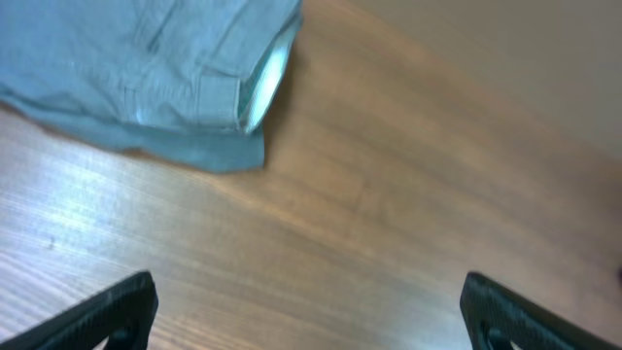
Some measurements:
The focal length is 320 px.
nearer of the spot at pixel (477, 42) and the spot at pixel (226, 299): the spot at pixel (226, 299)
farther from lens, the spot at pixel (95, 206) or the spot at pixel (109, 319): the spot at pixel (95, 206)
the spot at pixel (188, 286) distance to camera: 11 in
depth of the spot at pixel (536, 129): 22 in
